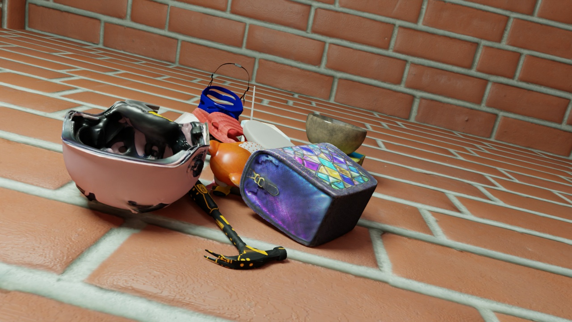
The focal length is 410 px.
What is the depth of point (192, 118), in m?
1.133
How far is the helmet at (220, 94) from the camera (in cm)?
137.8
